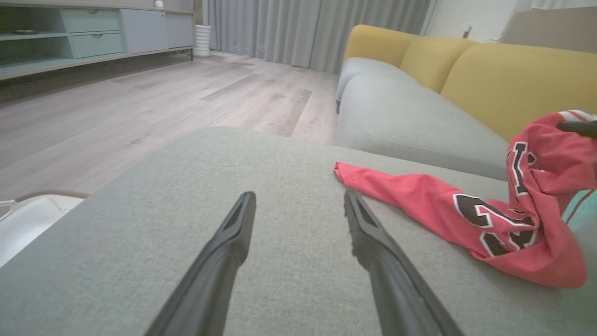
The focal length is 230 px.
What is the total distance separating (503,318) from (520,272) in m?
0.046

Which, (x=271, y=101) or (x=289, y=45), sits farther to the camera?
(x=289, y=45)

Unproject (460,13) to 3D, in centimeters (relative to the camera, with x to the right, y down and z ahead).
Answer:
(152.7, -155.1, 204.5)

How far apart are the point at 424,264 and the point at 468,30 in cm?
249.2

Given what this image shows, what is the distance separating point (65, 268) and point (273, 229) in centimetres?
18.8

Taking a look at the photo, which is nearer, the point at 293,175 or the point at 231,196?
the point at 231,196

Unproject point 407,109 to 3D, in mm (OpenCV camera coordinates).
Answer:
(396, -247, 816)

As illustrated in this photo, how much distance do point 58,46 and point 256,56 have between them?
2.662 meters

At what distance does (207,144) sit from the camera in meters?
0.395

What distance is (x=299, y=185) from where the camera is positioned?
0.313 metres

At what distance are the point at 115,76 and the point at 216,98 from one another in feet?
2.990

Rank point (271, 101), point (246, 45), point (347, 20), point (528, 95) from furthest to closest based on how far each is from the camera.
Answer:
point (246, 45) → point (347, 20) → point (271, 101) → point (528, 95)

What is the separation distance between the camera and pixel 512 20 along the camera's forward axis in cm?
137.5

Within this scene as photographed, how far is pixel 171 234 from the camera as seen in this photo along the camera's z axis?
227 mm

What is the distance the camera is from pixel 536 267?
0.194 metres

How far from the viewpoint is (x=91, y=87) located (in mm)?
1528

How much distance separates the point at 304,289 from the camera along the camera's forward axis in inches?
7.77

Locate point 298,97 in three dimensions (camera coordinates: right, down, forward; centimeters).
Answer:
(0.1, -74.4, 209.6)

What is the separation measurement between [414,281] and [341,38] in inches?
153.93

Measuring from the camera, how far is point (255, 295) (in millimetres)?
189

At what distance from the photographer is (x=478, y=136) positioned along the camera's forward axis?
2.366ft

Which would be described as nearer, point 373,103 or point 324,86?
point 373,103

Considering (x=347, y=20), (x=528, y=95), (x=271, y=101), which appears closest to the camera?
(x=528, y=95)
